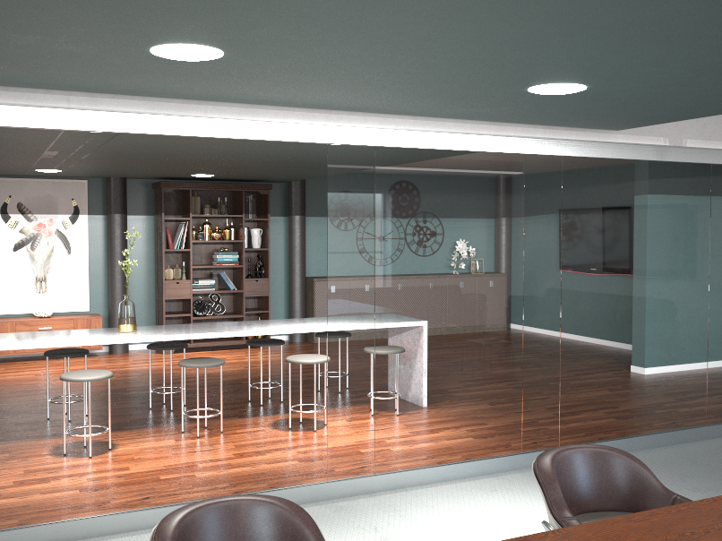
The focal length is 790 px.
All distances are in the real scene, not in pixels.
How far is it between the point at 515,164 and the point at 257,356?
16.7 ft

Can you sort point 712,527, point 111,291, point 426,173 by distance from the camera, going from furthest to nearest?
point 111,291
point 426,173
point 712,527

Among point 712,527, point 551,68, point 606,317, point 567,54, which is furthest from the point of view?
point 606,317

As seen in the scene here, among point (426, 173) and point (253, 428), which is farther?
point (253, 428)

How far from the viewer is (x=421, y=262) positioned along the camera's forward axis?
4409 mm

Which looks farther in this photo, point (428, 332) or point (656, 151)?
point (656, 151)

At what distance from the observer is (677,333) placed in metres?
5.28

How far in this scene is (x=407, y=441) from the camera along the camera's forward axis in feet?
14.5

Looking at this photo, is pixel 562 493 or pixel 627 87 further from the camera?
pixel 627 87

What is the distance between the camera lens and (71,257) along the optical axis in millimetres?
9108

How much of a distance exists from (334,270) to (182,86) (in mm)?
1299

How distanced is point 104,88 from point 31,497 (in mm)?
2267

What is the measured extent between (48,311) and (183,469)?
5.03 metres

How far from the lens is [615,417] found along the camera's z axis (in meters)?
5.08

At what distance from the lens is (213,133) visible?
3.85 meters

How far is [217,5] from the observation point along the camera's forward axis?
2.15 metres

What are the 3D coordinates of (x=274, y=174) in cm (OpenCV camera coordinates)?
(-93, -104, 858)

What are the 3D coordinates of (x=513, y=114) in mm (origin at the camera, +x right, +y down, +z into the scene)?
(797, -816, 4139)

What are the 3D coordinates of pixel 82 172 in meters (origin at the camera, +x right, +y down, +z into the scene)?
(-2.92, -1.03, 8.34)

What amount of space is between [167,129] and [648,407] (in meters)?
3.51

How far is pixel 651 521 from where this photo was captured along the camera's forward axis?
1.97 meters

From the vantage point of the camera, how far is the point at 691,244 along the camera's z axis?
5.30 meters

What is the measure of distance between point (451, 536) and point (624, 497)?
1462mm
